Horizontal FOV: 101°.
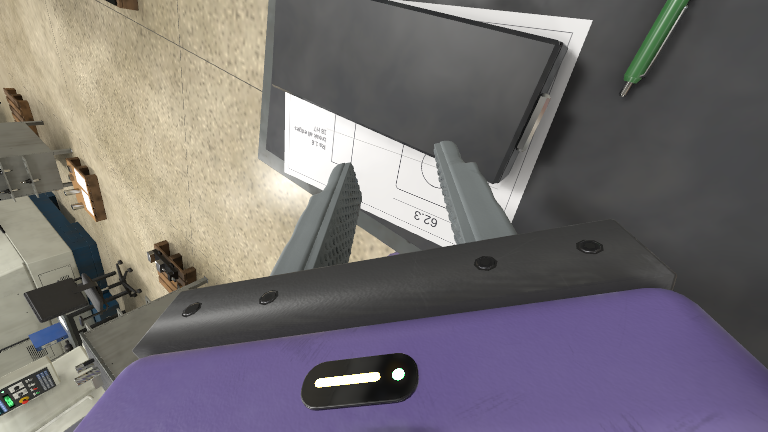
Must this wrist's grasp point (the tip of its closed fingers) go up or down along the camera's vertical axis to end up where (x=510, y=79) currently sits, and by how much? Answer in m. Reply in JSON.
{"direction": "up", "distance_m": 0.066}

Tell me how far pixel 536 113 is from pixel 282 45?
0.248 meters

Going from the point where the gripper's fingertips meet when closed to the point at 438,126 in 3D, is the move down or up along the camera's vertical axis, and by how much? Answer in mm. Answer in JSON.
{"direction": "up", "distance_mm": 45}

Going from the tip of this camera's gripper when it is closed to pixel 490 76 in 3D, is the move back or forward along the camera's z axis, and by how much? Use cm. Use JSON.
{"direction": "forward", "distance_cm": 3.5}

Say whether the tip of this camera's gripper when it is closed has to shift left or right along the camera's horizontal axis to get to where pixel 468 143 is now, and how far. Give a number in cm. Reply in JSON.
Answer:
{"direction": "right", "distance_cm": 5.7}

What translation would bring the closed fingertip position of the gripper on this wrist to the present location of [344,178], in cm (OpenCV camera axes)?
(-2.7, 0.6, -2.3)

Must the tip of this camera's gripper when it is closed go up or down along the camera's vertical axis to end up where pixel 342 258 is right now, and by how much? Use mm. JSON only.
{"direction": "down", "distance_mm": 43}

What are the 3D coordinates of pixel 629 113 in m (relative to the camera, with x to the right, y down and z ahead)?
(0.167, -0.070, 0.215)

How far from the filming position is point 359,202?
0.599 ft

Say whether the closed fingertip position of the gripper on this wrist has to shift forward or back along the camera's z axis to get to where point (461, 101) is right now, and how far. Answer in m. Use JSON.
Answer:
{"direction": "forward", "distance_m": 0.052}

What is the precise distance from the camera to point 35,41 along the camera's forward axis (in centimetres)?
358.7

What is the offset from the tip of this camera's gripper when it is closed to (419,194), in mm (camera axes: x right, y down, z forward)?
(30, 3, 144)

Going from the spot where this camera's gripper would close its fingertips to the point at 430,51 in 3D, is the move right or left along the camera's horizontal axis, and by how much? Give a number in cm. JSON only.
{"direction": "right", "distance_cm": 2.8}

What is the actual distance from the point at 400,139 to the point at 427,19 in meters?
0.090

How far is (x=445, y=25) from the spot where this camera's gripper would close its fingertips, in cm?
12.3

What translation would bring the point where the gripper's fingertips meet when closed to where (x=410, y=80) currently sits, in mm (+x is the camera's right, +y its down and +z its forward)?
(14, -82, 68)

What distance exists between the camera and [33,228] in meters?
4.831

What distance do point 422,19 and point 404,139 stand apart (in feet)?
0.290

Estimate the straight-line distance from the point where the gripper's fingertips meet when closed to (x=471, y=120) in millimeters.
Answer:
90

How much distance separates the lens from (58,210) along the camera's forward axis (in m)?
5.281
